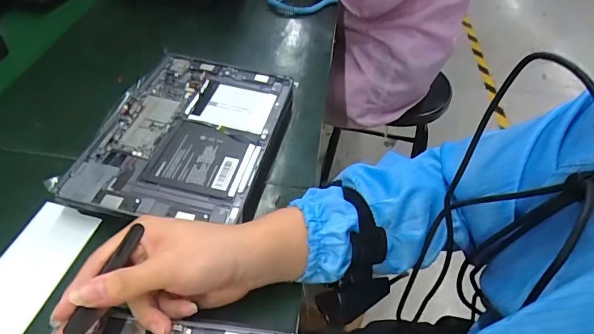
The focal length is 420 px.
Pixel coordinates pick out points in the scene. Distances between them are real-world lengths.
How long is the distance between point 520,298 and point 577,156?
114 mm

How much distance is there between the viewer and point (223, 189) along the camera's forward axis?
15.76 inches

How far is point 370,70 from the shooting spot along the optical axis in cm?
92.9

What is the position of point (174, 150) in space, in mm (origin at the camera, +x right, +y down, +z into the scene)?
(-125, -17, 430)

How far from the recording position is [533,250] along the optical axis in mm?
315

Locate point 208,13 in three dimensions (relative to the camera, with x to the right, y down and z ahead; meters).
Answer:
(-0.138, -0.238, 0.657)

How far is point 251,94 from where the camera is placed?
0.513 m

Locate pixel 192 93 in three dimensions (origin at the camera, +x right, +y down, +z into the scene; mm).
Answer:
(-123, -87, 495)

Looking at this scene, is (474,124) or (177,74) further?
(474,124)

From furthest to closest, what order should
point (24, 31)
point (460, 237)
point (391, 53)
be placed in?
point (391, 53), point (24, 31), point (460, 237)

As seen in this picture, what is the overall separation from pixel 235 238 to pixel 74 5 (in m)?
0.595

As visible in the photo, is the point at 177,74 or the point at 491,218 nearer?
the point at 491,218

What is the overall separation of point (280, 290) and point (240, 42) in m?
0.424

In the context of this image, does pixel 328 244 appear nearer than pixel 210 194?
Yes

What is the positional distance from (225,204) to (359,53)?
24.27 inches

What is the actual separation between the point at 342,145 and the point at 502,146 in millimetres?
1191

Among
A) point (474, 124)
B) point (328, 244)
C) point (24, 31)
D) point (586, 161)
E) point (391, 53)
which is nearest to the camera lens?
point (586, 161)

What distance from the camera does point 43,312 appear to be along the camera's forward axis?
32.8cm

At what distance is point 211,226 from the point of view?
0.323 metres

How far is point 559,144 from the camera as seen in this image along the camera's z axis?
0.991 feet

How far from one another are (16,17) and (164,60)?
31.9 cm

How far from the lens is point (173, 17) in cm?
67.0

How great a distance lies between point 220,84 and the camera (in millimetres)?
506
